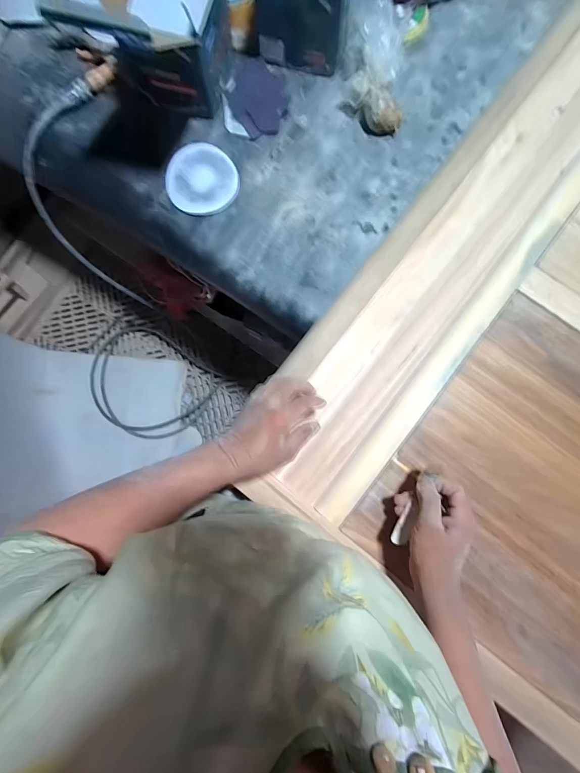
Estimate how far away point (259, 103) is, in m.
0.547
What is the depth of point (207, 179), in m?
0.527
